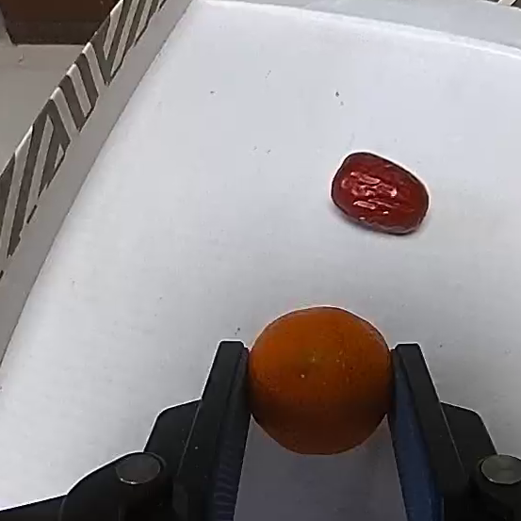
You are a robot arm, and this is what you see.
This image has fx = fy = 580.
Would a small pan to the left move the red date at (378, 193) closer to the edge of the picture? yes
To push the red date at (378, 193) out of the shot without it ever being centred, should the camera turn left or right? left
